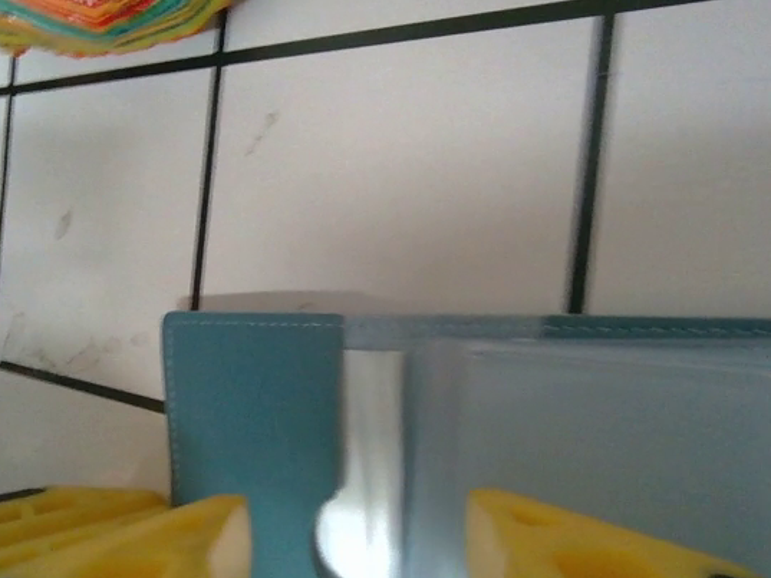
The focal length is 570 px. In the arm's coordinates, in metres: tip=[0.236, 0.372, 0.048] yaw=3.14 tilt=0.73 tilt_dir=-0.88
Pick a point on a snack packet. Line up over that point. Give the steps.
Snack packet: at (71, 2)
Where the gripper would land: (436, 482)
Error right in the picture ≈ -0.077 m
Error up in the picture ≈ 0.117 m
Picture right, in the arm's axes = (cos(yaw), sin(yaw)) = (cos(3.14), sin(3.14)) = (-1.000, 0.002)
Picture up, in the arm's axes = (-sin(yaw), cos(yaw)) = (-0.002, -1.000)
Move = error right × picture right + error up × picture up = -0.077 × (-1.000, 0.002) + 0.117 × (-0.002, -1.000) = (0.077, -0.117) m
Target = tip + move = (0.236, 0.372) + (0.077, -0.117) = (0.313, 0.255) m
Length of the move = √(0.077² + (-0.117)²) = 0.140 m
Lined up already (within 0.02 m)? 0.140 ≥ 0.02, so no
